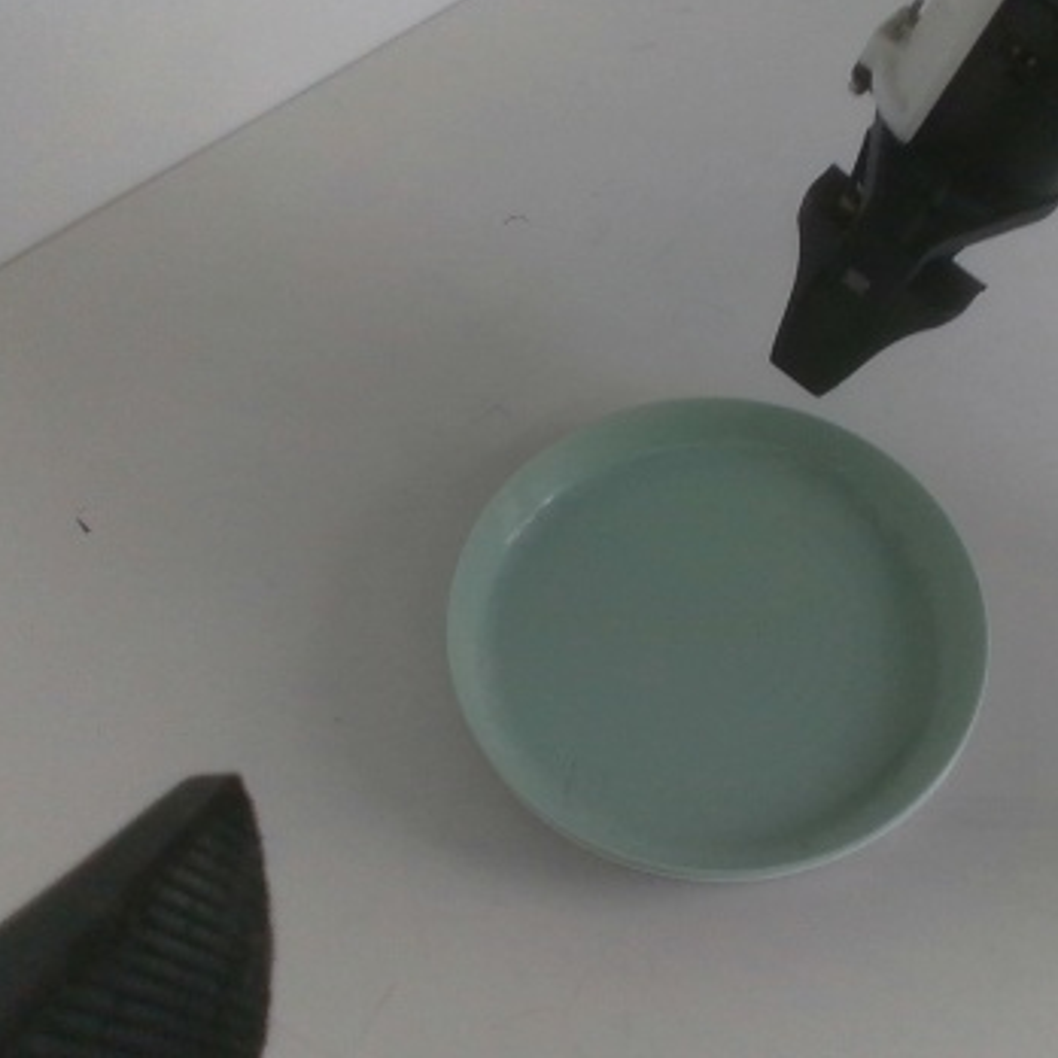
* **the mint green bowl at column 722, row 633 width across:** 19 centimetres
